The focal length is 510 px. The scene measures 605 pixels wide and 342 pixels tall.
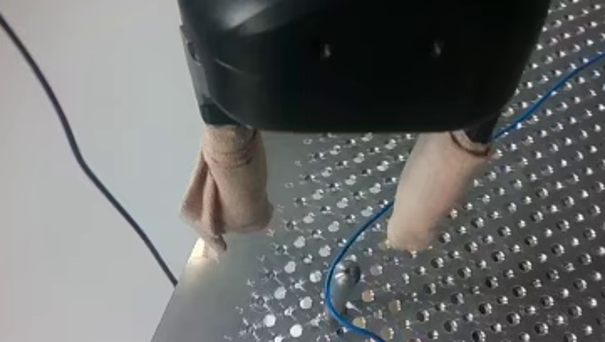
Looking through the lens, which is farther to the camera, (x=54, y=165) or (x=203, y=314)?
(x=54, y=165)

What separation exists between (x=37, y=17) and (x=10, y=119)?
10.3 cm

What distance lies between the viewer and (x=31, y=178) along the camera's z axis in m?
0.399

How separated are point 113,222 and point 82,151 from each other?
67 millimetres

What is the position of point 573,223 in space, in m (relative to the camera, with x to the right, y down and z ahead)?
(0.201, 0.039, 0.378)

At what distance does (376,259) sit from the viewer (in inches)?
14.52

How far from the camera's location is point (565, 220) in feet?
1.241

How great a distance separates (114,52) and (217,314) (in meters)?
0.243

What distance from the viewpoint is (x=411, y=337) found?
34.8 cm

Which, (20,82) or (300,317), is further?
(20,82)

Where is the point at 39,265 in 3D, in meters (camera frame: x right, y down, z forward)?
(-0.192, 0.069, 0.373)

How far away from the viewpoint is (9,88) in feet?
1.414

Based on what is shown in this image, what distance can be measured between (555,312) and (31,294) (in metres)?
0.371

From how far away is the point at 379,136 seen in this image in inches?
15.95

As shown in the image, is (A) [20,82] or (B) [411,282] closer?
(B) [411,282]

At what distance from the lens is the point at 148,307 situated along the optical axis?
0.362m

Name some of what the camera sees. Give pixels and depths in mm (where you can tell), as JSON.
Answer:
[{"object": "small post", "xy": [347, 272], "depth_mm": 365}, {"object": "thin blue cable", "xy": [329, 284]}]

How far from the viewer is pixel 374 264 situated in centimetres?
36.7
